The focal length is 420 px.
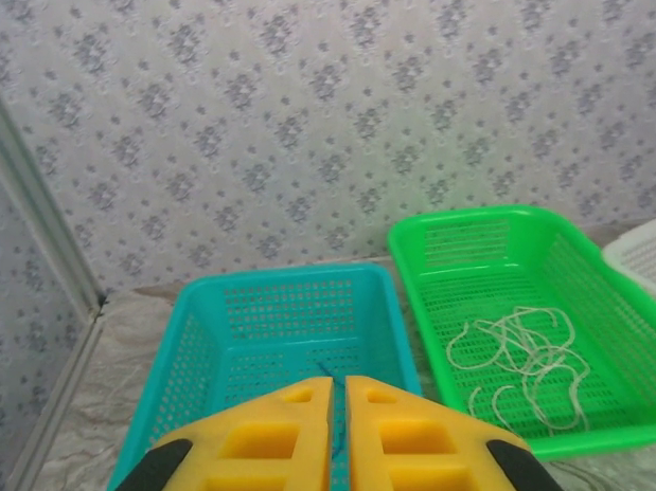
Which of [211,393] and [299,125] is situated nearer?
[211,393]

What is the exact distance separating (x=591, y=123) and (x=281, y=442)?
75.7cm

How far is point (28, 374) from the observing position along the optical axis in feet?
1.82

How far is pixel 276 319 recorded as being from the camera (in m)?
0.56

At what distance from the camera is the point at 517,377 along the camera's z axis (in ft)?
1.62

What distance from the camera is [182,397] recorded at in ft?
1.46

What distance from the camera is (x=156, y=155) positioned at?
1.954ft

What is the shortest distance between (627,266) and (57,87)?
781mm

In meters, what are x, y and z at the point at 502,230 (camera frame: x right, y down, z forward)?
(0.270, -0.024, 0.637)

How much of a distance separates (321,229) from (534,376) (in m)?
0.38

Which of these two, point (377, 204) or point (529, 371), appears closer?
point (529, 371)

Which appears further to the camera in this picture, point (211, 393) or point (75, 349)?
point (75, 349)

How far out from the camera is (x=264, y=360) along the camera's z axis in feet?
1.80

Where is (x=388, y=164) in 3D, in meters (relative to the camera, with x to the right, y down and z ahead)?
(0.094, -0.127, 0.649)

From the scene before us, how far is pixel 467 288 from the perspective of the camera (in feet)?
2.06

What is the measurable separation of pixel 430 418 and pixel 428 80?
0.59 meters

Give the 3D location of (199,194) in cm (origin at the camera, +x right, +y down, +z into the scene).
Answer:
(-19.6, -7.9, 63.8)

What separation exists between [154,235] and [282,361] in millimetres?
303

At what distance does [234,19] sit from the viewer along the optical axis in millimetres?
511

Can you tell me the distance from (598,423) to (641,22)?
21.43 inches

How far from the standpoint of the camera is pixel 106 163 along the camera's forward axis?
594 mm

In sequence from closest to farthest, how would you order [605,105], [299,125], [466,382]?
[466,382]
[299,125]
[605,105]

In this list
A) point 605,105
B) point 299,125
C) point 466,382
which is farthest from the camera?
point 605,105
